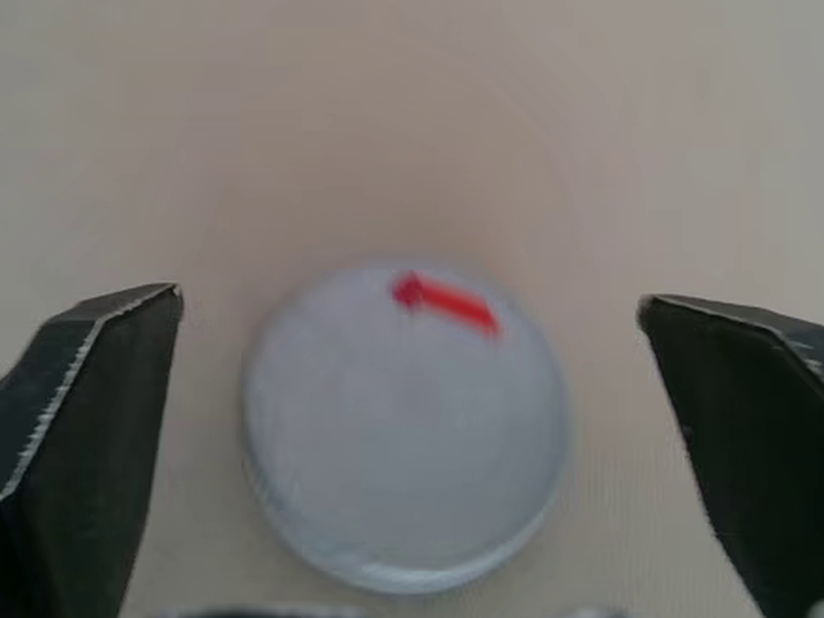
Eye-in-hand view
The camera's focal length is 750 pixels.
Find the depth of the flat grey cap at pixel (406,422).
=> approx. 12 cm
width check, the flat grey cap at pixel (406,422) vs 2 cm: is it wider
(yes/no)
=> yes
